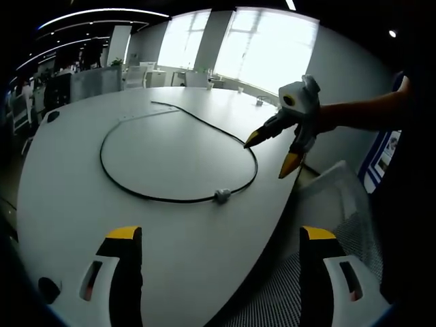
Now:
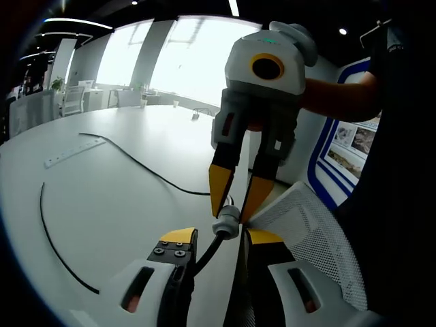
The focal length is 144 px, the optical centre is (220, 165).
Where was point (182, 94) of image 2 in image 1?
[245, 81]
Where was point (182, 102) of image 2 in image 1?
[246, 89]
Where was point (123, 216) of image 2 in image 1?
[194, 160]
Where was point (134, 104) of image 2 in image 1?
[201, 85]
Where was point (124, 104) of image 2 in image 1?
[191, 84]
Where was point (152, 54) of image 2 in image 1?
[215, 42]
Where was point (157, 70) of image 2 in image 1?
[221, 57]
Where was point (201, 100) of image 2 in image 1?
[264, 89]
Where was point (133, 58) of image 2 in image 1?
[195, 44]
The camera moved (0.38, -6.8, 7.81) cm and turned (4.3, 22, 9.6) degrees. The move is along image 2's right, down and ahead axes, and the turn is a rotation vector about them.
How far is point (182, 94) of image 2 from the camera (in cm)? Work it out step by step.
Same point in image 1: (245, 81)
Lens distortion: too large to triangulate
Depth: about 251.5 cm
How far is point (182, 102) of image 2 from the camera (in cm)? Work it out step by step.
Same point in image 1: (246, 89)
Lens distortion: too large to triangulate
Depth: about 251.8 cm
